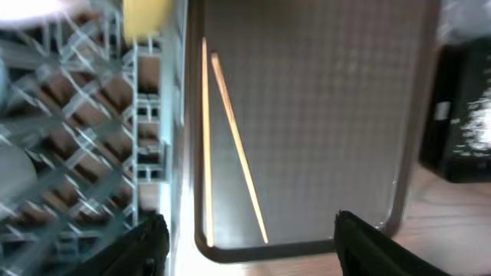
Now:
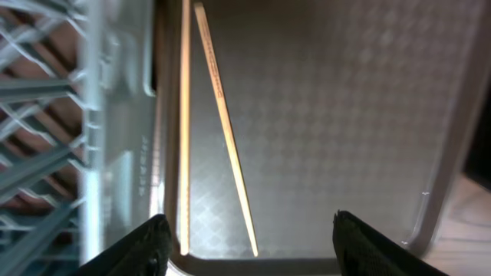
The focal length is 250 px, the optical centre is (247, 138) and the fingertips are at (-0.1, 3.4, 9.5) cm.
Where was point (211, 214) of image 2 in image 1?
[229, 211]
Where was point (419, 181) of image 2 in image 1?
[387, 173]
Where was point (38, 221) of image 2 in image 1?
[100, 229]
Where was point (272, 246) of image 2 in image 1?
[279, 234]
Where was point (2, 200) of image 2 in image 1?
[74, 215]
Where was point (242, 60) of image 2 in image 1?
[247, 92]
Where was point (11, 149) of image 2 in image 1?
[79, 177]
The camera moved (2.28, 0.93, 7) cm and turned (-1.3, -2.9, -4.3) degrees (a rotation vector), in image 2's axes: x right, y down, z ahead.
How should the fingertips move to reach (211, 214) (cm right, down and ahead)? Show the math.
Same point in image 1: (229, 211)
Lens distortion: small
With the camera's turn undone = (229, 211) rotated by (1.3, 2.9, 4.3) degrees = (237, 204)
Disparity in x = 237 − 211 = 26 px
Pixels from centre = 237 − 247 = -10 px
Depth = (focal length × move right − pixels from centre × move ahead) ÷ disparity = (250 × 2.28 − (-10) × 7) ÷ 26 = (570 − (-70)) ÷ 26 = 640 ÷ 26 = 24.6 cm
Right of the camera = (x − centre x) × depth ÷ focal length = (211 − 247) × 24.6 ÷ 250 = -3.5 cm
Down from the camera = (y − centre y) × depth ÷ focal length = (214 − 138) × 24.6 ÷ 250 = 7.5 cm
Offset = (right, down, depth) − fingertips = (-3.5, 7.5, 24.6) − (-0.1, 3.4, 9.5) = (-3.4, 4.1, 15.1) cm
Between the fingers? no
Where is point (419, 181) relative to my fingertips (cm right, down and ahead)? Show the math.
Same point in image 1: (387, 173)
Lens distortion: small
With the camera's turn undone = (387, 173) rotated by (1.3, 2.9, 4.3) degrees = (401, 179)
Disparity in x = 401 − 419 = -18 px
Pixels from centre = 401 − 247 = 154 px
Depth = (focal length × move right − pixels from centre × move ahead) ÷ disparity = (250 × 2.28 − 154 × 7) ÷ (-18) = (570 − 1078) ÷ (-18) = -508 ÷ (-18) = 28.2 cm
Right of the camera = (x − centre x) × depth ÷ focal length = (419 − 247) × 28.2 ÷ 250 = 19.4 cm
Down from the camera = (y − centre y) × depth ÷ focal length = (181 − 138) × 28.2 ÷ 250 = 4.9 cm
Offset = (right, down, depth) − fingertips = (19.4, 4.9, 28.2) − (-0.1, 3.4, 9.5) = (19.5, 1.5, 18.7) cm
Between the fingers? no
